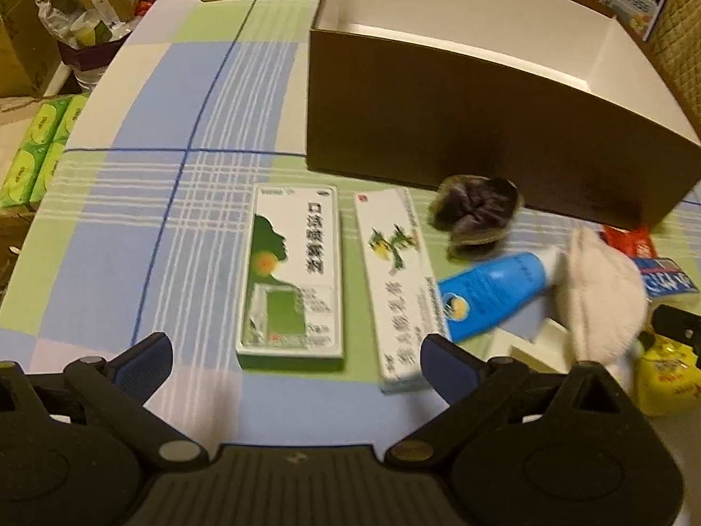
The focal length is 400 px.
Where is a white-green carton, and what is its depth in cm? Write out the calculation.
Position in the image: (291, 302)
Endpoints: (242, 276), (341, 276)
Apparent span = 341 − 242 = 99 px
True span ≈ 5.5 cm
Depth = focal length × true span / apparent span = 400 × 5.5 / 99 = 22.2 cm
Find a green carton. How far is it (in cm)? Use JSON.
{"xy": [18, 185], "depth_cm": 53.5}
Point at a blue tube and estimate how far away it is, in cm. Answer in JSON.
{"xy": [483, 296], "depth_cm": 23.4}
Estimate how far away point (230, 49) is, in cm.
39.6
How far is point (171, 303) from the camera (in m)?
0.244
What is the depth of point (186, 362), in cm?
22.3
